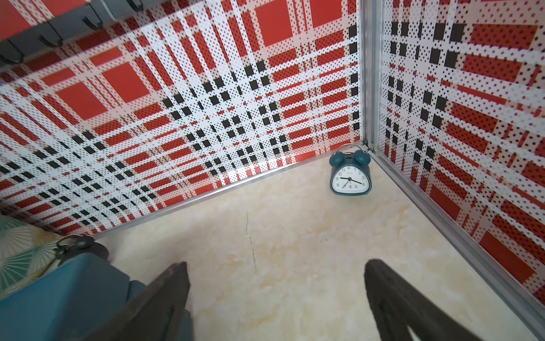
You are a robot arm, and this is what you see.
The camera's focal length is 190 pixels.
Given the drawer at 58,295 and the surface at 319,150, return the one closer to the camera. The drawer at 58,295 is closer.
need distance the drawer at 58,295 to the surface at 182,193 Around 48.3 centimetres, point to point.
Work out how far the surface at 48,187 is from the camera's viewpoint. I'd estimate 56.5 centimetres.
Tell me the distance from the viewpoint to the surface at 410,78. Close to 38.2 centimetres.
